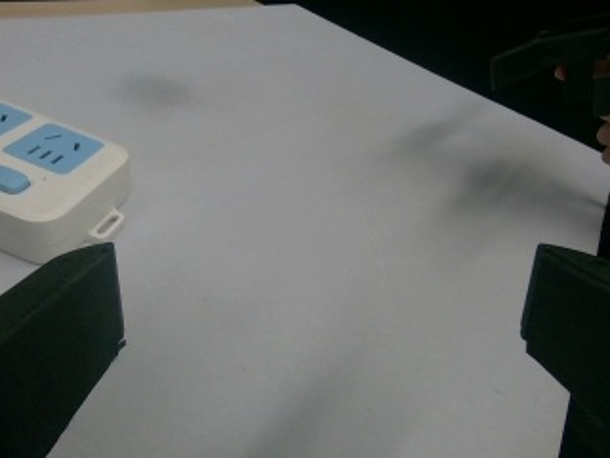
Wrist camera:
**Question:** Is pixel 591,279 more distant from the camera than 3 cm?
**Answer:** yes

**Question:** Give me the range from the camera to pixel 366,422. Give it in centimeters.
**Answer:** 17.5

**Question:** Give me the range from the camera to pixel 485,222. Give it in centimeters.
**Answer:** 32.2

